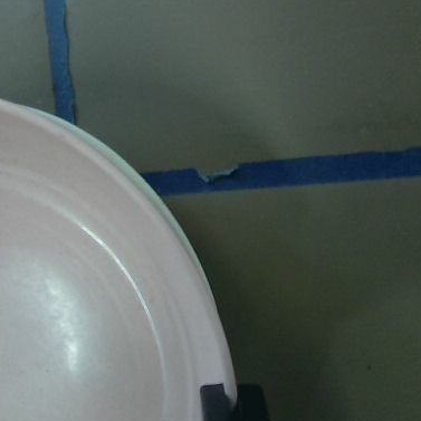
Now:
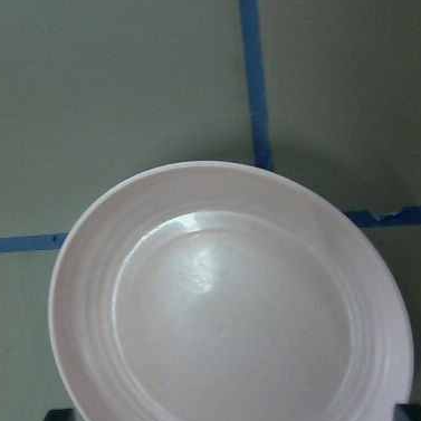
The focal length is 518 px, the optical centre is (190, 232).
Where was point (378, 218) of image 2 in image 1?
[207, 179]
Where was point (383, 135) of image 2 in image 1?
[210, 61]
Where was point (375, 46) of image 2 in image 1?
out of view
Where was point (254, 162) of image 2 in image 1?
[54, 104]
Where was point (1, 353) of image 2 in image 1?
out of view
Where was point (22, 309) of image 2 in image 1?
out of view
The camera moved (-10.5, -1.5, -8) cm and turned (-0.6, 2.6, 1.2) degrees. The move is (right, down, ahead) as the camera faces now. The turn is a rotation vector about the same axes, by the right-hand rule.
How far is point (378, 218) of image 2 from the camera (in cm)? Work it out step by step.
Same point in image 1: (207, 179)
Lens distortion: small
Corrected for the turn = (207, 179) rotated by (0.6, -2.6, -1.2) degrees = (182, 173)
Parallax in x = 182 - 378 = -196 px
Pixels from centre = 182 - 190 = -8 px
Depth = (focal length * move right - pixels from centre * move ahead) / parallax = (518 * (-10.5) - (-8) * (-8)) / (-196) = (-5439 - 64) / (-196) = -5503 / (-196) = 28.1 cm
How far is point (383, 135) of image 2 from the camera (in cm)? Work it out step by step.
Same point in image 1: (210, 61)
Lens distortion: small
Corrected for the turn = (210, 61) rotated by (0.6, -2.6, -1.2) degrees = (183, 55)
Parallax in x = 183 - 383 = -200 px
Pixels from centre = 183 - 190 = -7 px
Depth = (focal length * move right - pixels from centre * move ahead) / parallax = (518 * (-10.5) - (-7) * (-8)) / (-200) = (-5439 - 56) / (-200) = -5495 / (-200) = 27.5 cm
